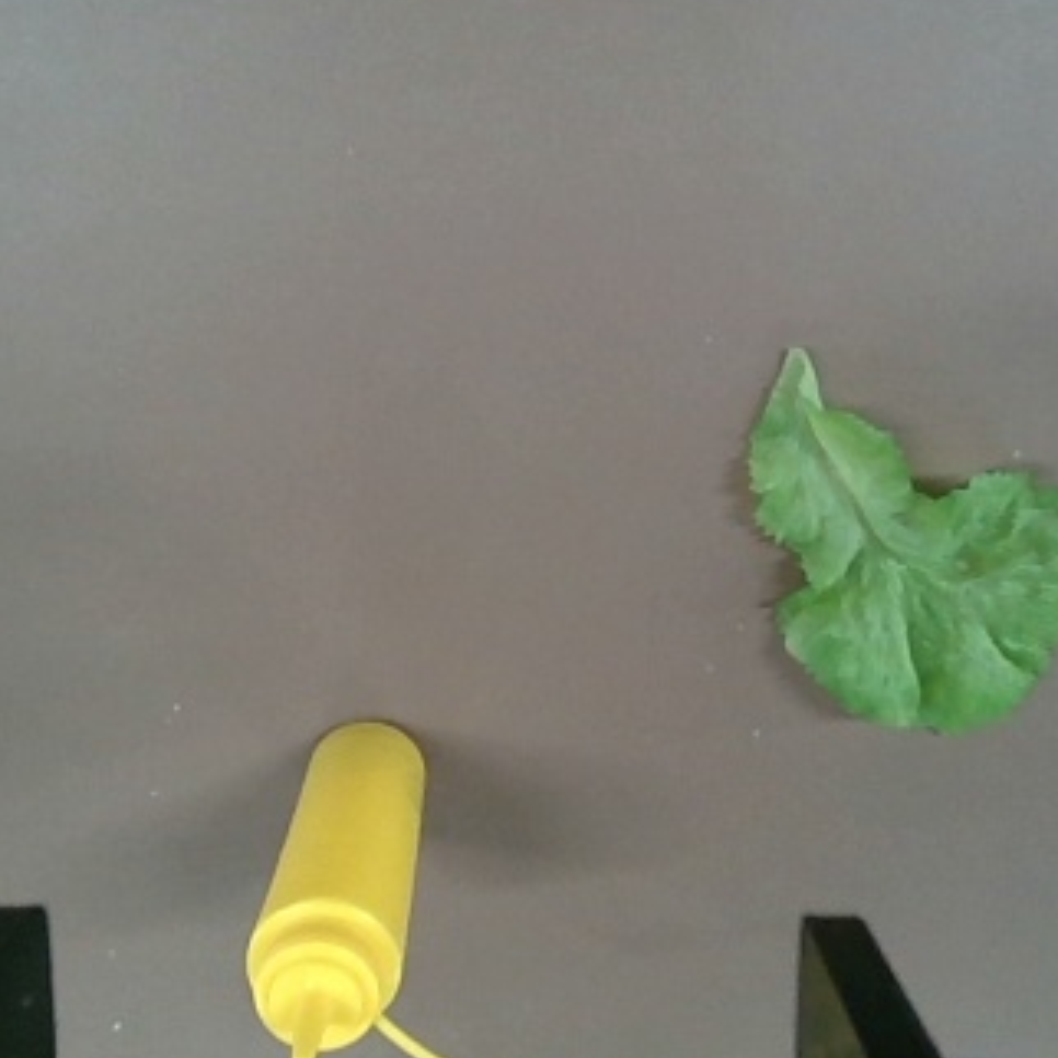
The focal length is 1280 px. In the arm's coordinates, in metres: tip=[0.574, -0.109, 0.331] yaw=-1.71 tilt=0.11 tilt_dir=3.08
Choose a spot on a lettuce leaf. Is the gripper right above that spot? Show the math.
Lettuce leaf: at (924, 593)
Going straight down, the gripper lands at: (474, 441)
Error right in the image: about 0.173 m
Error up in the image: about -0.059 m
Image right, in the arm's axes = (cos(yaw), sin(yaw)) = (cos(-1.71), sin(-1.71)) = (-0.139, -0.990)
Image up, in the arm's axes = (-sin(yaw), cos(yaw)) = (0.990, -0.139)
Move = error right * image right + error up * image up = 0.173 * (-0.139, -0.990) + (-0.059) * (0.990, -0.139) = (-0.082, -0.163) m
New position = tip + move = (0.574, -0.109) + (-0.082, -0.163) = (0.492, -0.272) m
Distance to move = sqrt((-0.082)^2 + (-0.163)^2) = 0.182 m
Lined up (within 0.02 m)? 0.182 >= 0.02, so no
